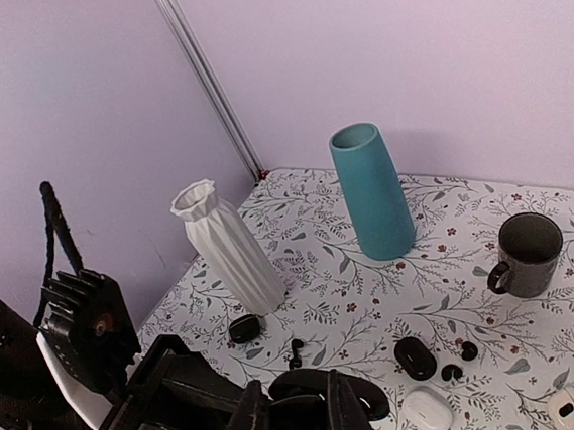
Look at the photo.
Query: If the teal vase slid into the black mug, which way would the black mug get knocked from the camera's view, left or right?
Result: right
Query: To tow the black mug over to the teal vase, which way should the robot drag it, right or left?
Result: left
